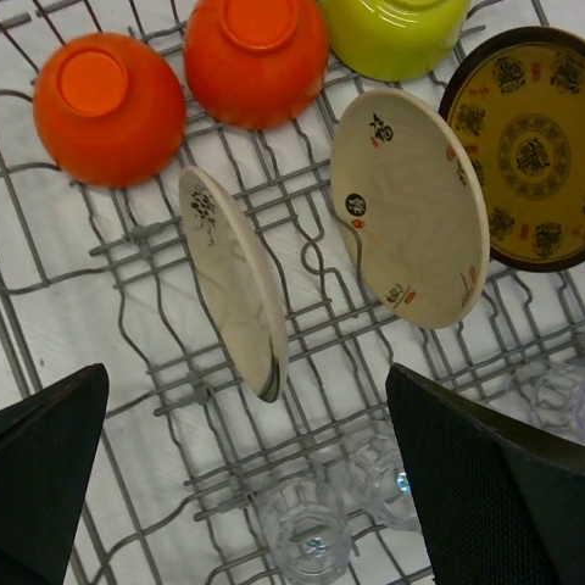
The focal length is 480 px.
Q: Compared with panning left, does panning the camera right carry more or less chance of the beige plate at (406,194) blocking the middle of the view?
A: more
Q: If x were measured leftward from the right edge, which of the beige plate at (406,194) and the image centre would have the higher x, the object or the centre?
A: the centre
